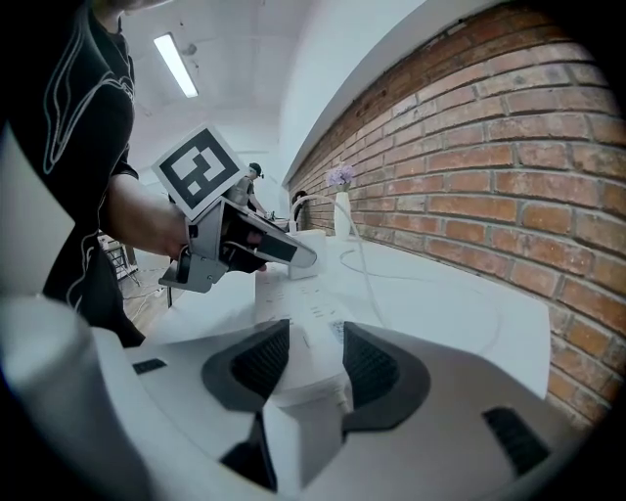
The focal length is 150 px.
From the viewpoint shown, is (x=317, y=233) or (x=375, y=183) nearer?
(x=317, y=233)

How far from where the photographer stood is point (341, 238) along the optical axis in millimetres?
658

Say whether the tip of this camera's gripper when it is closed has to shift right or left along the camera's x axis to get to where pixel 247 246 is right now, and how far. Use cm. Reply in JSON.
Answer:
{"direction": "left", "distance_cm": 6.2}

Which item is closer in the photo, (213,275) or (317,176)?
(213,275)

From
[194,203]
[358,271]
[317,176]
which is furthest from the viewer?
[317,176]

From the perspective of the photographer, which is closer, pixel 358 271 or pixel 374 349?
pixel 374 349

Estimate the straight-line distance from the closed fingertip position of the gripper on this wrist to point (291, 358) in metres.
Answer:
0.038

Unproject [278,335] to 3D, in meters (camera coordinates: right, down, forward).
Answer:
(-0.025, 0.060, 0.094)

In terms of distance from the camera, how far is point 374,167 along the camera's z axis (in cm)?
55.3

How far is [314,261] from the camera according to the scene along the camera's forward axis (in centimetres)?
18.9

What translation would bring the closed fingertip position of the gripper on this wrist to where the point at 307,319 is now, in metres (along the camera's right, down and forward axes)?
(0.001, 0.015, 0.032)

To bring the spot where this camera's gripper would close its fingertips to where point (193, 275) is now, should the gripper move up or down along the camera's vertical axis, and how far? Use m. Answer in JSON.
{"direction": "up", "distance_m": 0.026}

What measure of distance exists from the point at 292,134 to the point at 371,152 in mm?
1190

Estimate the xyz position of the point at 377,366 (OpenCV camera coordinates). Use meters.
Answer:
(0.034, 0.062, 0.063)

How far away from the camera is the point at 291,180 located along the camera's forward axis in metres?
2.282

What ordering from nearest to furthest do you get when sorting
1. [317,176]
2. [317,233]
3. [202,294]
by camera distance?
[317,233] < [202,294] < [317,176]

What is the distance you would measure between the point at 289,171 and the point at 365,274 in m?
1.937

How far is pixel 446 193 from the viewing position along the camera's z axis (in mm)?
296

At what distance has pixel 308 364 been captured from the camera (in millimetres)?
101

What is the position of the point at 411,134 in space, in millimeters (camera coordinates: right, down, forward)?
(316, -378, 350)

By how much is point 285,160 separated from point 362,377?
228.8 cm

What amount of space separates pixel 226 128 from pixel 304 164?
232.5 centimetres

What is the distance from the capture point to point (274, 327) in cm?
9.7

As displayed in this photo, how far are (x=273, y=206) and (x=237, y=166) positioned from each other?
2.849 metres

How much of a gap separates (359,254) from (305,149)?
3.801 feet

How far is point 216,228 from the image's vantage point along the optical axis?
0.368 feet

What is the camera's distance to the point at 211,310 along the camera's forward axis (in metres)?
0.188
